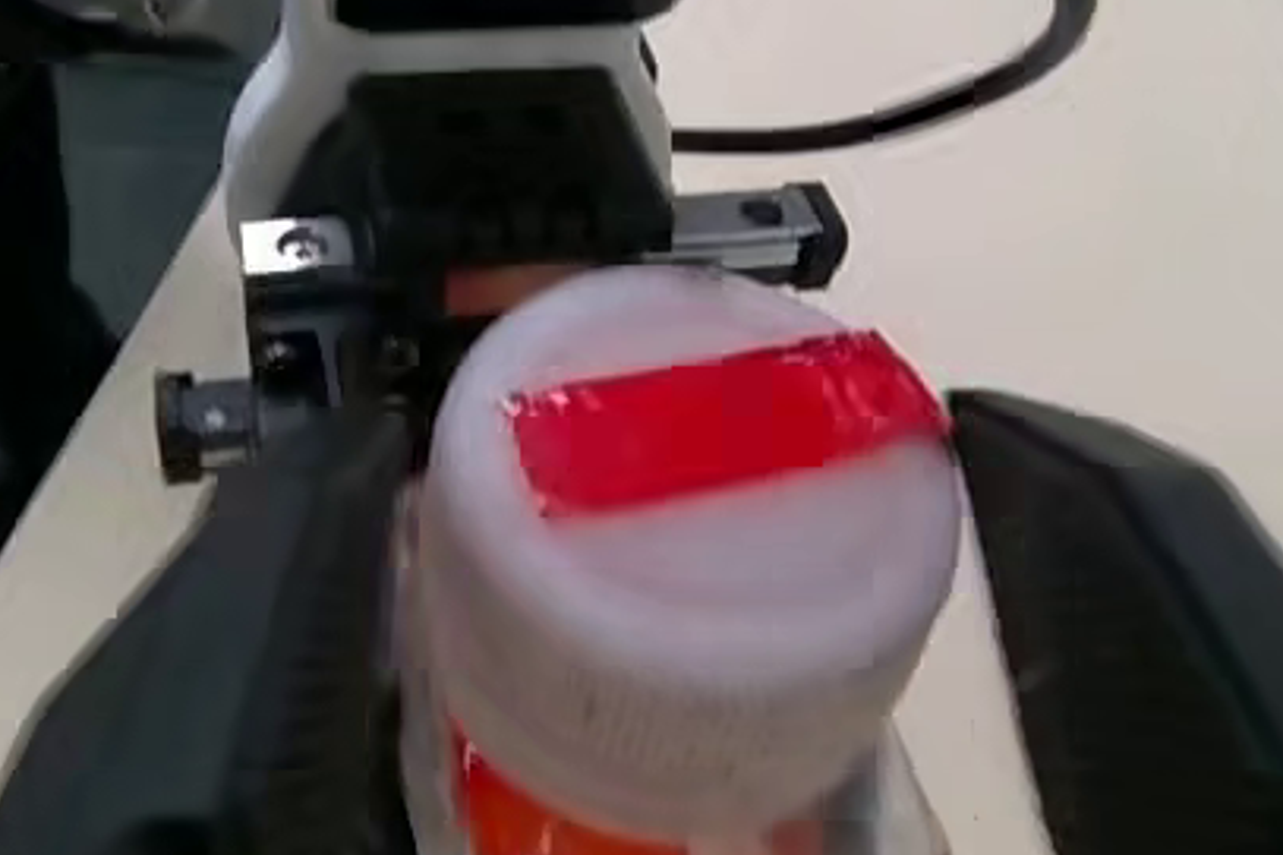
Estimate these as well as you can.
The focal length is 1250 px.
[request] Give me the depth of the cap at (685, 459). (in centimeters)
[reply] about 9.7 cm
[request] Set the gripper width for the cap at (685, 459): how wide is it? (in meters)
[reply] about 0.040 m
